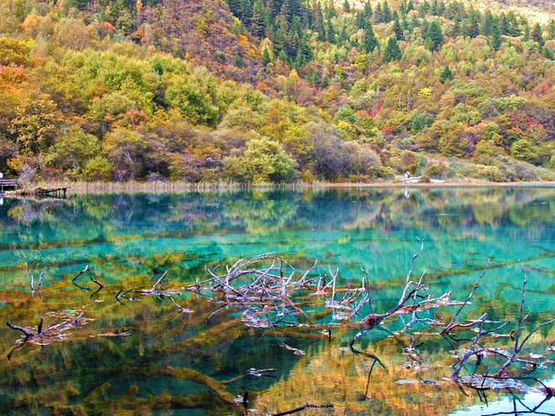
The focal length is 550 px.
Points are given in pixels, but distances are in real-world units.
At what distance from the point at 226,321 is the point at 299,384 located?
2.69 metres

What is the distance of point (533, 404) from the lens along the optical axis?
612 cm

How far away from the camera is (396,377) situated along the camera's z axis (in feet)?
22.1

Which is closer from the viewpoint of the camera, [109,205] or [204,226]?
[204,226]

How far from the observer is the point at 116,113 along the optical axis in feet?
181

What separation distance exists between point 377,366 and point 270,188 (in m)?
49.6

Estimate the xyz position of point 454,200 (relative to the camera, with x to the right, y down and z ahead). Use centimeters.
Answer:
(1286, -59, 4100)

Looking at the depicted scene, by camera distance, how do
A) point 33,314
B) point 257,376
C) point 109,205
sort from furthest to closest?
point 109,205, point 33,314, point 257,376

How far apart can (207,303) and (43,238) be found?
10933mm

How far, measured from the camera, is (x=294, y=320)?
9054mm

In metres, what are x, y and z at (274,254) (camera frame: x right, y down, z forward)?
(-0.07, 0.92, 10.91)

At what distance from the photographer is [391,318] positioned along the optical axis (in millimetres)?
9249

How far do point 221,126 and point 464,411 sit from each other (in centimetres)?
5947

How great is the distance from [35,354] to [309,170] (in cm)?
5918

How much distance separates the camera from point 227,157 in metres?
54.8

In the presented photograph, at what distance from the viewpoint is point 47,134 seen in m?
47.9

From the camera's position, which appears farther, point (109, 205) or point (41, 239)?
point (109, 205)

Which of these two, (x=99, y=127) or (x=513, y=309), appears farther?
(x=99, y=127)

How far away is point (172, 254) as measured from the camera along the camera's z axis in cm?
1579

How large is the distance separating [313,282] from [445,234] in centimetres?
1061

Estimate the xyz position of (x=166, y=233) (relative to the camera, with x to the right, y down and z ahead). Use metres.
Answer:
(-4.18, 0.95, 20.64)

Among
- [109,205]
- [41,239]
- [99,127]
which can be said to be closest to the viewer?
[41,239]

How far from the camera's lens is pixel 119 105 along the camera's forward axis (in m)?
54.6
